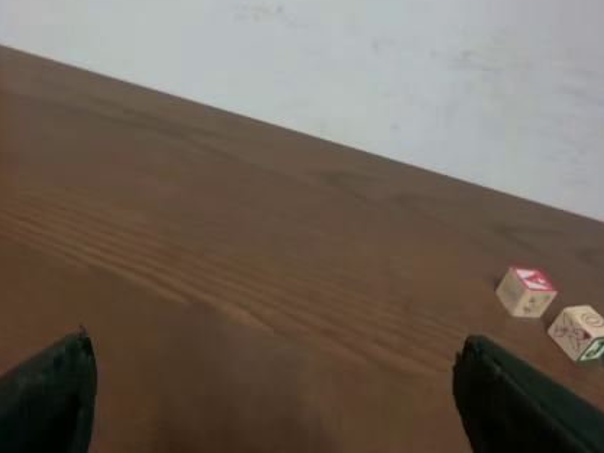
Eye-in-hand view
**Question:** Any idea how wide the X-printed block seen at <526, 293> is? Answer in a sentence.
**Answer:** A gripper closing on the X-printed block seen at <526, 293> needs an opening of about 4.1 centimeters.

